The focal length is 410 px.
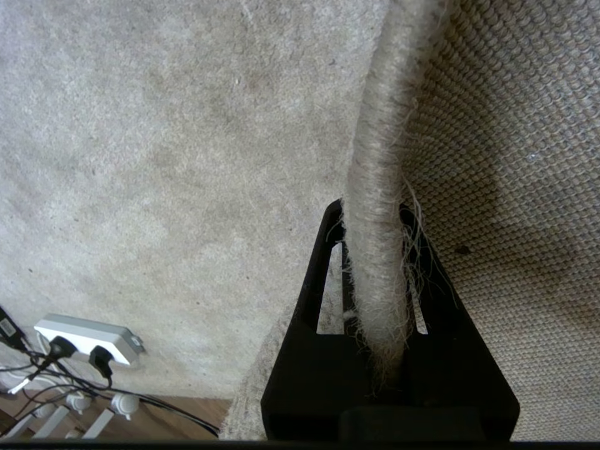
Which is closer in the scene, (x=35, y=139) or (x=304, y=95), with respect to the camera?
(x=304, y=95)

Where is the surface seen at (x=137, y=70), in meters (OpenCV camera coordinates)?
(-0.119, -0.114, 0.310)

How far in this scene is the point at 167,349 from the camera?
24.33 inches

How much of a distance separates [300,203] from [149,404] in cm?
72.7

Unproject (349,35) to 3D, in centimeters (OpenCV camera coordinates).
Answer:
(2.9, -10.9, 23.0)

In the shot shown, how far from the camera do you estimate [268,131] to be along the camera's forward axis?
296mm

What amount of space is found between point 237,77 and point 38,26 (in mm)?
170

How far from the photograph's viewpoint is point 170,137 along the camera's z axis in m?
0.340

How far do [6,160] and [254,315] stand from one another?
1.036 ft

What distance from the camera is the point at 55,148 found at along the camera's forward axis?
41.1 cm

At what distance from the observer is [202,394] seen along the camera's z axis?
0.681m

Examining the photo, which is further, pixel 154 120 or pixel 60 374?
pixel 60 374

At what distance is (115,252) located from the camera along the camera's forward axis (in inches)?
19.45

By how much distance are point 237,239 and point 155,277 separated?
0.534 ft

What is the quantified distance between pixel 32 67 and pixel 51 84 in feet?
0.060

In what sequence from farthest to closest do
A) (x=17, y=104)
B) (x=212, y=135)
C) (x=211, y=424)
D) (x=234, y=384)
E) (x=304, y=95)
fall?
(x=211, y=424)
(x=234, y=384)
(x=17, y=104)
(x=212, y=135)
(x=304, y=95)

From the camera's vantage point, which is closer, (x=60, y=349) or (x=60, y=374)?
(x=60, y=349)

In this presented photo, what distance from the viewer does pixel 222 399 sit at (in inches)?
26.11

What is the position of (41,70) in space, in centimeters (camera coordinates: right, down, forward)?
(-21.3, -12.8, 35.2)

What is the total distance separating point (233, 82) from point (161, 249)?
23.3 centimetres

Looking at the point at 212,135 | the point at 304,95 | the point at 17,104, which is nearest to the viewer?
the point at 304,95

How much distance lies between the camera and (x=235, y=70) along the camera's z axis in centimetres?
27.6

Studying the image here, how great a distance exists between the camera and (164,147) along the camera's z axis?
13.75 inches
